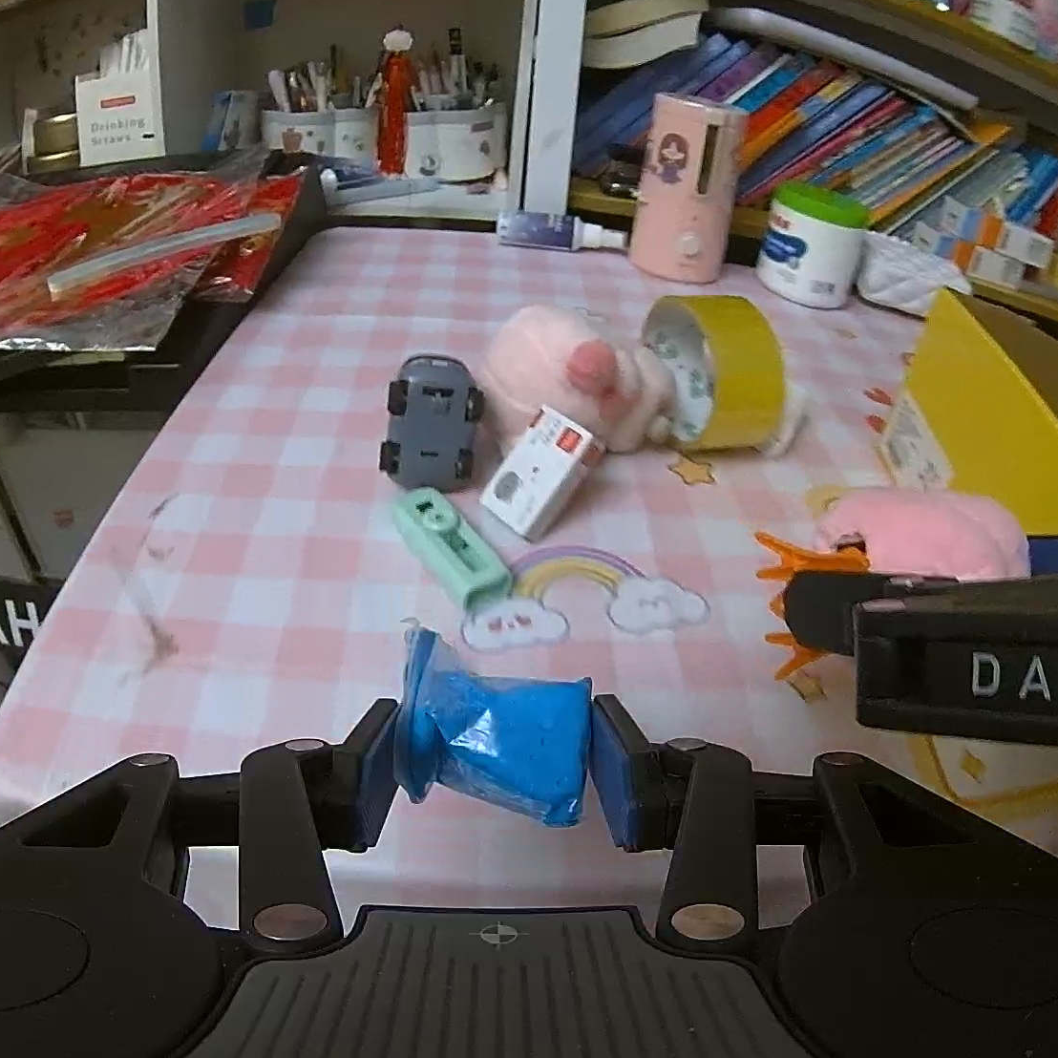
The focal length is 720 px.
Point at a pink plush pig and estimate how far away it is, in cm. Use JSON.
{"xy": [549, 358], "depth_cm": 32.5}
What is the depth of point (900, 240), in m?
0.699
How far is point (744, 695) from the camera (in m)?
0.275
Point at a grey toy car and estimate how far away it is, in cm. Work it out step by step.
Location: (433, 397)
Edges: (389, 417), (474, 429)
Size in the image = √((474 − 389)² + (429 − 417)²) = 86 px
Physical size ≈ 4.0 cm
Distance from the camera = focal length × physical size ÷ size in the image = 720 × 4.0 ÷ 86 = 33.5 cm
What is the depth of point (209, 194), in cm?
51.8
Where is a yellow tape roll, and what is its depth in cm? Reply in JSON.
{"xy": [719, 341], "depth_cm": 34.2}
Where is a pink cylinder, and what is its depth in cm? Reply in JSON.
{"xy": [687, 186], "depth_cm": 54.0}
